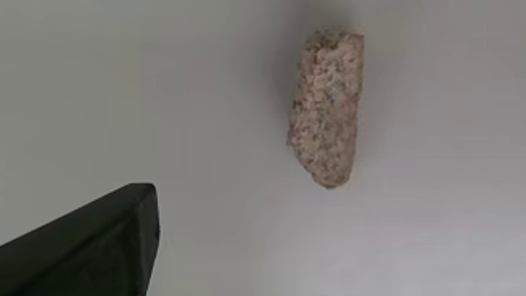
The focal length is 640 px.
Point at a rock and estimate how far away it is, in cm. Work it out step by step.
Location: (322, 124)
Opposite edges: (318, 181), (332, 32)
Size in pixels = sqrt((332 - 318)^2 + (181 - 32)^2) = 150 px
Real size ≈ 6.0 cm
Depth = focal length * real size / size in pixels = 640 * 6.0 / 150 = 25.6 cm
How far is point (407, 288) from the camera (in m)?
0.300
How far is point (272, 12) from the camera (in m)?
0.265
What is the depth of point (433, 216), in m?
0.293
